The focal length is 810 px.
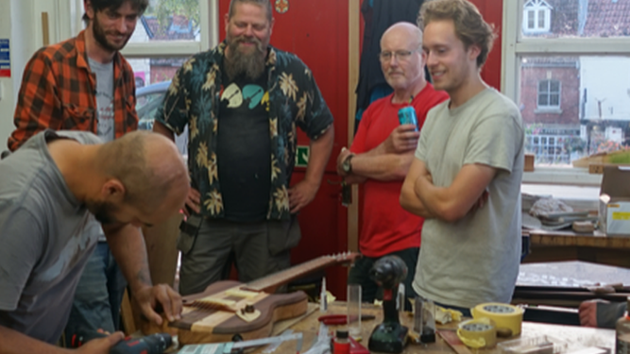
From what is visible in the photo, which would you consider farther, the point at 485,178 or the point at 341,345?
the point at 485,178

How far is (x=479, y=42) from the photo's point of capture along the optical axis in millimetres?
2650

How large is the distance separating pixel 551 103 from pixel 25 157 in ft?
10.8

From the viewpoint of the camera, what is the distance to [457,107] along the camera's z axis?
2653mm

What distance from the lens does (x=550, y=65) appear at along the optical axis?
4.39m

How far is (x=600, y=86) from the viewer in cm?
438

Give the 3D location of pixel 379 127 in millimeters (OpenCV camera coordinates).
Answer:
(277, -213, 3523)

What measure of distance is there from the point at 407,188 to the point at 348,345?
0.95 metres

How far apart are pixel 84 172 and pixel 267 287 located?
2.94 ft

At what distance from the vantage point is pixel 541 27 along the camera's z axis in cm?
435

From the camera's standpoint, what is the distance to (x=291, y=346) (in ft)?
6.72

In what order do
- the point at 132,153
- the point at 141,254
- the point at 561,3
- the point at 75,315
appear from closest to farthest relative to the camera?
1. the point at 132,153
2. the point at 141,254
3. the point at 75,315
4. the point at 561,3

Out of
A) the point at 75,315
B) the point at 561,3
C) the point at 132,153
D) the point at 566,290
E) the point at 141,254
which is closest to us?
the point at 132,153

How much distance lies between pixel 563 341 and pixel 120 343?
43.9 inches

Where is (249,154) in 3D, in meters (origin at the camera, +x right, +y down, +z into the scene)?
(-0.28, -0.10, 3.50)

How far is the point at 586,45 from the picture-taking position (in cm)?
428

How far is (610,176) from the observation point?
4.03m

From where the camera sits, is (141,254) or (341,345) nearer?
(341,345)

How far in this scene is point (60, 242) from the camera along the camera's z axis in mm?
1813

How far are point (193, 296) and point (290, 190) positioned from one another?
4.34ft

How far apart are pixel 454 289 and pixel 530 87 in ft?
7.30

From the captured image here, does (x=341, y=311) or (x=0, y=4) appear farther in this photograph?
(x=0, y=4)

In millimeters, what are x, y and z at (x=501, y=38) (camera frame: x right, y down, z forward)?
(974, -729, 4312)
